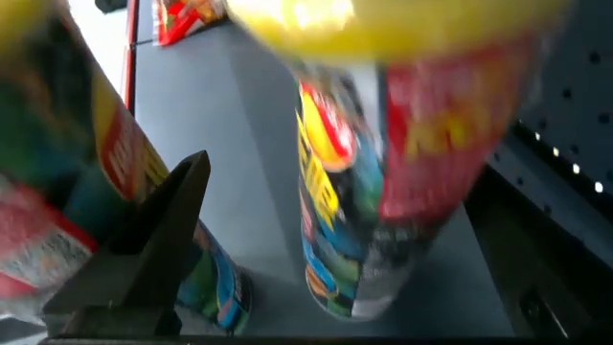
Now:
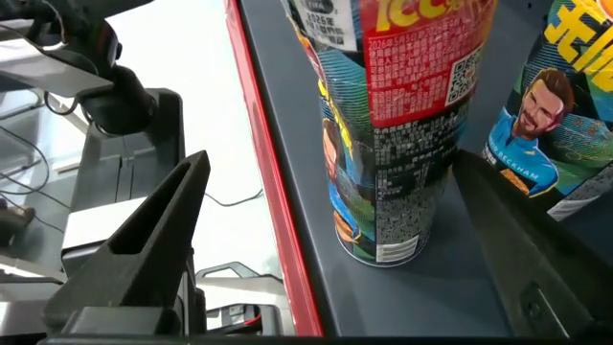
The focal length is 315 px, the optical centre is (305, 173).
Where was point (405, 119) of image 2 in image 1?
moved
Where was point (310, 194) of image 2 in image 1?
hidden
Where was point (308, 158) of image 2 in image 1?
hidden
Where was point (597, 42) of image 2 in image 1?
[308, 167]
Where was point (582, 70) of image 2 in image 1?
[309, 190]
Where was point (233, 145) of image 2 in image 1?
hidden
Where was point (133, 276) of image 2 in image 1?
on the gripper
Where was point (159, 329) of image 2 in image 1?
on the gripper
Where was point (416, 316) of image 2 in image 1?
out of view
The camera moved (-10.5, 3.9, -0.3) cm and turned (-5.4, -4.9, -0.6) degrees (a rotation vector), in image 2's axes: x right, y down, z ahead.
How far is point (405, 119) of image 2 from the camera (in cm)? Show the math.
Match in image 1: it moved, so can't triangulate
Estimated depth: about 10.2 cm
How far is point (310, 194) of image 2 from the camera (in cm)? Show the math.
Match in image 1: hidden, so can't triangulate
Estimated depth: about 25.8 cm
